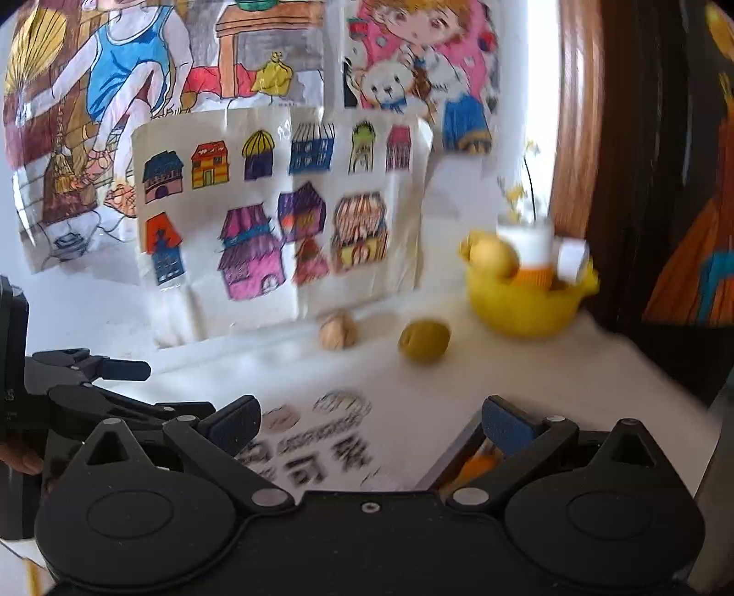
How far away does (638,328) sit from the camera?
0.656m

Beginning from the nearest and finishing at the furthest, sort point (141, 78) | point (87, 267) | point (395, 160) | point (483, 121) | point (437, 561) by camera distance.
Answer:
1. point (437, 561)
2. point (141, 78)
3. point (87, 267)
4. point (395, 160)
5. point (483, 121)

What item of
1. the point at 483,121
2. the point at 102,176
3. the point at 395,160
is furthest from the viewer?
the point at 483,121

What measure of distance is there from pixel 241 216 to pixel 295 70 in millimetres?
172

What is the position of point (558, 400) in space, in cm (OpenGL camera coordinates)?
(21.9, -9.7, -35.0)

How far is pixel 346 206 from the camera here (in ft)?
1.315

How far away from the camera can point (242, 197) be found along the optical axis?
33.3 centimetres

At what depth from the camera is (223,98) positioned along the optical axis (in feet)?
0.897

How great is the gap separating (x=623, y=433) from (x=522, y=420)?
0.032 metres

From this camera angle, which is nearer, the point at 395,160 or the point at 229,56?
the point at 229,56

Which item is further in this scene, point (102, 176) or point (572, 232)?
point (572, 232)

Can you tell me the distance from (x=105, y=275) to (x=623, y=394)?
0.635 m

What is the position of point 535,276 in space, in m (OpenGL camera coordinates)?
(0.214, 0.052, -0.410)

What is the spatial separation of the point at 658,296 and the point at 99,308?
104.3 cm

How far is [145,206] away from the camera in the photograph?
0.278 m

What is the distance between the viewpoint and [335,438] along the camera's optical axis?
31.6 cm

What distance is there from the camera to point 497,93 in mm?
417

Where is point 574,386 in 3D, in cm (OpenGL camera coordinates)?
(25.1, -8.6, -36.5)

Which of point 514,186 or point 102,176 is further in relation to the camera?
point 514,186

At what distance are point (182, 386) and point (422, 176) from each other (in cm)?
40.7

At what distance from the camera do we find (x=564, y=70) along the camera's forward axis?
0.361m

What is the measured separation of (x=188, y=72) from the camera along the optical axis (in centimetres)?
24.0

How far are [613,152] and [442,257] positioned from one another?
1.148ft
